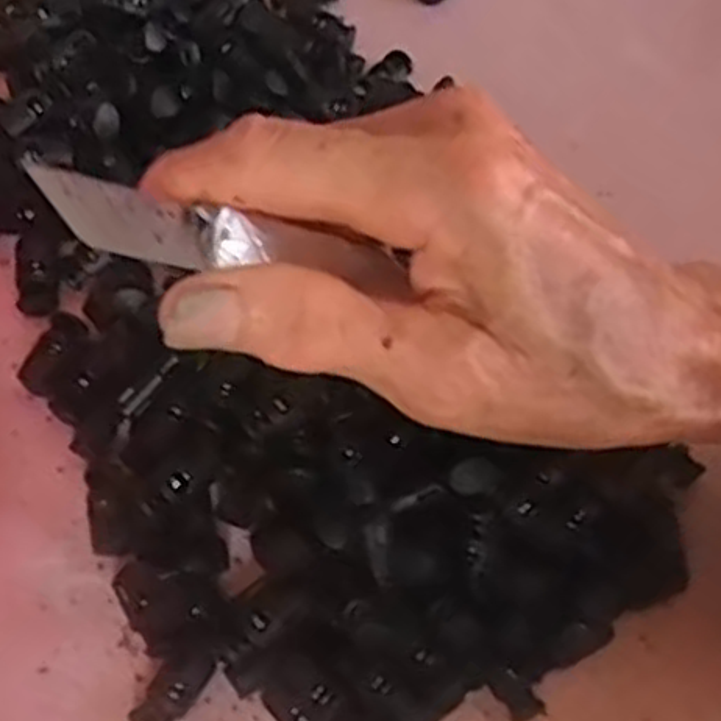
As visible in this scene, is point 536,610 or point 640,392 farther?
point 536,610

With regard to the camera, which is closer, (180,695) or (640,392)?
(640,392)

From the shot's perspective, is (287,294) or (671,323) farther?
(671,323)

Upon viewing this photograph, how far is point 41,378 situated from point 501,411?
0.550ft

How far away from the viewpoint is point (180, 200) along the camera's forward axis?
8.66 inches

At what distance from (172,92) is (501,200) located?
17.9cm

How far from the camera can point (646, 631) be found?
306 millimetres

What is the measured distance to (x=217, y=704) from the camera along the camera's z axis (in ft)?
0.937

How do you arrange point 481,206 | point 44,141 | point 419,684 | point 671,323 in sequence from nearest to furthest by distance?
point 481,206
point 671,323
point 419,684
point 44,141

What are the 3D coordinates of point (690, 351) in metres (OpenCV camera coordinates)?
(0.074, -0.002, 0.233)

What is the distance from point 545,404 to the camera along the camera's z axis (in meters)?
0.221

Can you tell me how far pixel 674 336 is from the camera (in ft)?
0.760

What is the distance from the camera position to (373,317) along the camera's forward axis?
213 millimetres

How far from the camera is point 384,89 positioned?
15.03 inches

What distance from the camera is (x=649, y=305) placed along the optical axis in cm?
22.9

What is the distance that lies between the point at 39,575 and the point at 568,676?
160mm

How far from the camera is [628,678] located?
11.76 inches

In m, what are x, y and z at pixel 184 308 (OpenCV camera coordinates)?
(-0.036, -0.011, 0.208)

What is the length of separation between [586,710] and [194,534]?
0.409 feet

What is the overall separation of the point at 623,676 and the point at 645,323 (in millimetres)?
125

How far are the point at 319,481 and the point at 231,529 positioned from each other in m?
0.036

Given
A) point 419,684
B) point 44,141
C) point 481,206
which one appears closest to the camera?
point 481,206

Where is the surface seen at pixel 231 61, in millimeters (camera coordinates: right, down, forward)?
(-45, -103, 355)
